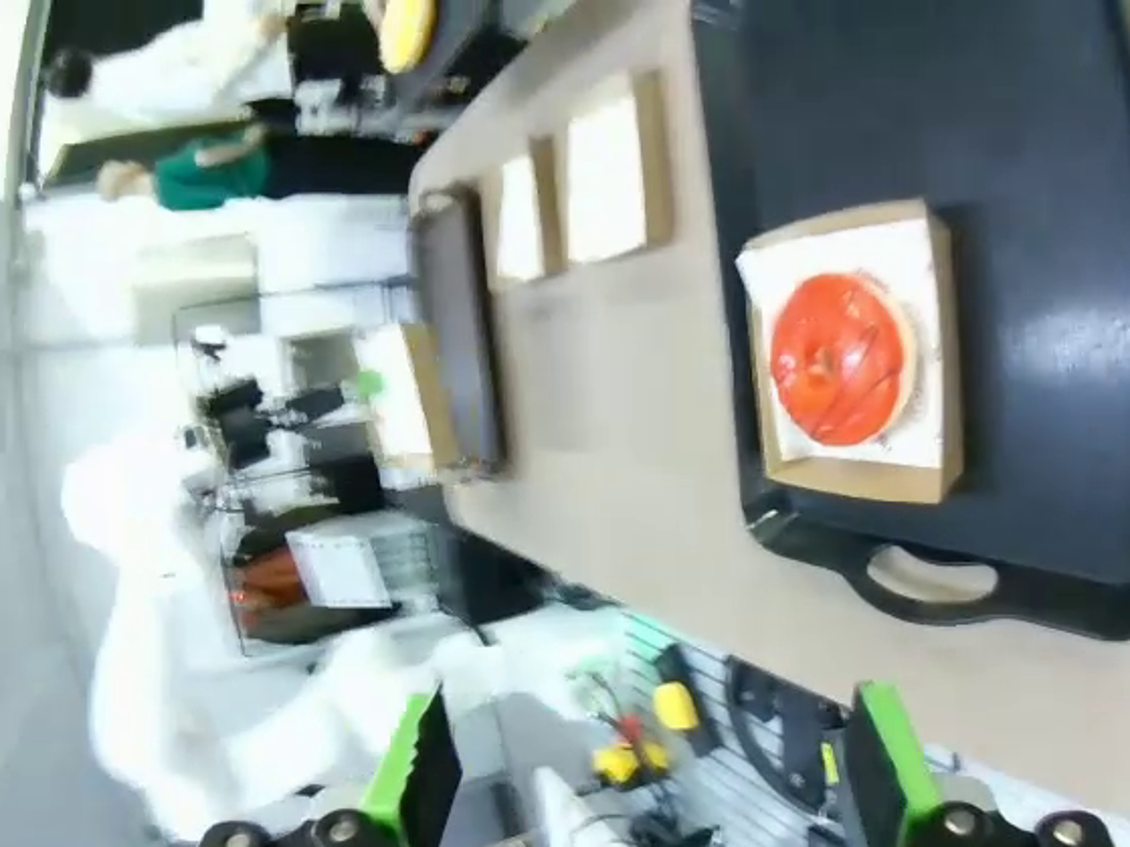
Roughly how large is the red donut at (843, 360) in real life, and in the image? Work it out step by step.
Physical span ≈ 9.3 cm
Opposite edges: (837, 273), (837, 445)
Span in pixels = 445 − 273 = 172 px
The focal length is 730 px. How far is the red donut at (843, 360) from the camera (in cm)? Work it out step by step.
Distance from the camera = focal length × physical span / span in pixels = 730 × 9.3 / 172 = 39.5 cm
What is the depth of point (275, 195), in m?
2.495
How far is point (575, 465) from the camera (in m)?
0.765
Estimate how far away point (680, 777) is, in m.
0.996
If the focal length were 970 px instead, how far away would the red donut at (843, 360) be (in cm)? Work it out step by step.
Distance from the camera = focal length × physical span / span in pixels = 970 × 9.3 / 172 = 52.4 cm
